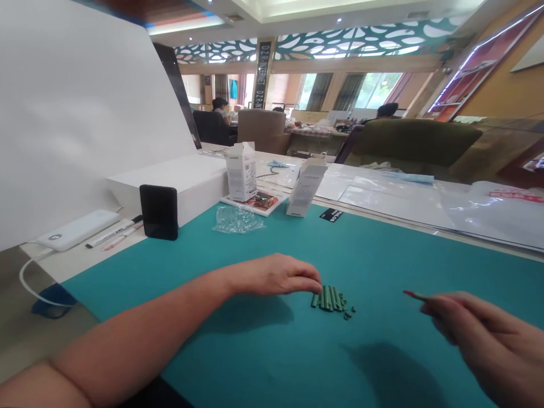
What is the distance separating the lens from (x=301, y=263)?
24.5 cm

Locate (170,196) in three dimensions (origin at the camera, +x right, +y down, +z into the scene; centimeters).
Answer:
(-21.9, -2.0, 35.3)

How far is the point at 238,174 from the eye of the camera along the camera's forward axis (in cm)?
50.1

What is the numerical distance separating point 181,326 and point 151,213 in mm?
287

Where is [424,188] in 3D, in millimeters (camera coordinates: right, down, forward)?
(703, -100, 960)

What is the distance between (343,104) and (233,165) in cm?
735.1

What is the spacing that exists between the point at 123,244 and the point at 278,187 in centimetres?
55.5

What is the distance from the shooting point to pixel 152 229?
1.251 feet

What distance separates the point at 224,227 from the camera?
0.441 m

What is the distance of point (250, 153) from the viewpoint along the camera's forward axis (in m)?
0.516

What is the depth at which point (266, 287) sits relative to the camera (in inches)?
8.28

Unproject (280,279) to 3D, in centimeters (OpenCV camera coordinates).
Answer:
(0.9, 12.1, 21.9)

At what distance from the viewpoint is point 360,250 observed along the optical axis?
47.2 centimetres

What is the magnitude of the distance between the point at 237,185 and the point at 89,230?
0.401 m

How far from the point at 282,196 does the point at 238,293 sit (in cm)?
48.7

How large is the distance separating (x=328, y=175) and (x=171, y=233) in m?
0.817

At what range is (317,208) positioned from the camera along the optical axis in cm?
62.3

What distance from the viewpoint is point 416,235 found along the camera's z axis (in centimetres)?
54.2
